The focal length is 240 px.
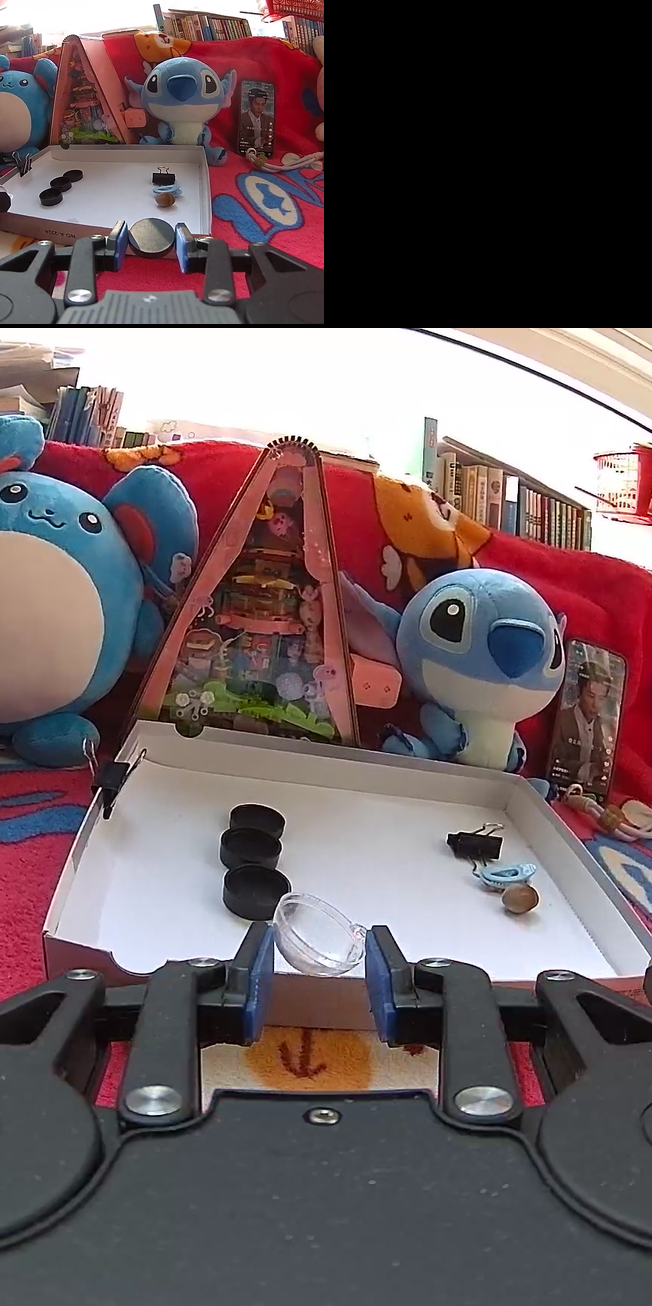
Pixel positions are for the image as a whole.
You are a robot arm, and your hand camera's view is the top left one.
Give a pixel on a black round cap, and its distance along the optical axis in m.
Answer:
(151,238), 0.128 m

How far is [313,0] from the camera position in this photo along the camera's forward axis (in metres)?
0.41

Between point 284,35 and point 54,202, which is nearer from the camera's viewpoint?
point 54,202

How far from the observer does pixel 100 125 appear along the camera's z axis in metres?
0.44

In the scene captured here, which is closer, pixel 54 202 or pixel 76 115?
pixel 54 202

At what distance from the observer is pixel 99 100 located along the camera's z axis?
0.43 meters

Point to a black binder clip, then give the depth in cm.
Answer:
[162, 177], 35.4 cm

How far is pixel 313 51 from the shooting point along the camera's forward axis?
1.468 feet

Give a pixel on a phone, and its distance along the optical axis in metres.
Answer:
[256,118], 0.466 metres

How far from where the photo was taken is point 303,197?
305 millimetres

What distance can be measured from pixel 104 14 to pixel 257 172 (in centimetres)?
66.0

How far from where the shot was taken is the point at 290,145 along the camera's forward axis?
0.46m

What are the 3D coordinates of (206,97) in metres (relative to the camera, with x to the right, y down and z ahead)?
(0.076, -0.110, 0.395)

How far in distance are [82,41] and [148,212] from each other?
311 mm

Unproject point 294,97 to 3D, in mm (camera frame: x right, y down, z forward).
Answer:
(301, -148, 472)

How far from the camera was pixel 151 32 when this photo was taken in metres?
0.48

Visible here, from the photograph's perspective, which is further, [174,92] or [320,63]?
[320,63]

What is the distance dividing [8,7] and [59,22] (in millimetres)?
288

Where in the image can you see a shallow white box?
[204, 190]

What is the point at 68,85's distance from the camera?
0.42 m

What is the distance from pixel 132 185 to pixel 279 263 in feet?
0.98

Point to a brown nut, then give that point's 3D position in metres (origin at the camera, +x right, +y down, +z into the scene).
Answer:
(164, 200), at (0.003, 0.048, 0.304)
